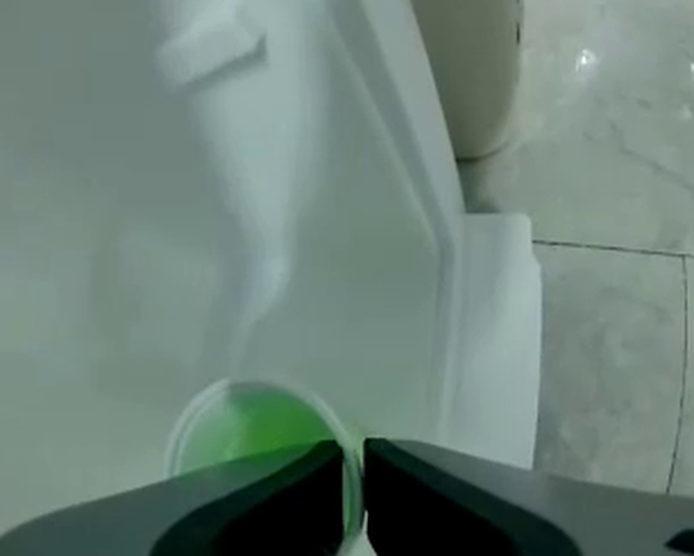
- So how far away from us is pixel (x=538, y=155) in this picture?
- The distance from the camera to pixel (x=538, y=155) is 272mm.
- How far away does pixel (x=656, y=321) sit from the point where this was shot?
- The distance from the camera to pixel (x=656, y=321) comes out to 200mm.
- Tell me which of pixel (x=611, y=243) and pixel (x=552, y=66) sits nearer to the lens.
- Between pixel (x=611, y=243) and pixel (x=552, y=66), the one closer to the camera is pixel (x=611, y=243).
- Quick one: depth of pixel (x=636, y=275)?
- From the viewpoint of this photo, pixel (x=636, y=275) is 214mm away.
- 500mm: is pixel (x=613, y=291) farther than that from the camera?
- No.
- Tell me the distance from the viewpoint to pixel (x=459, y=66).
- Pixel (x=459, y=66) lies at roughly 202mm from the camera.
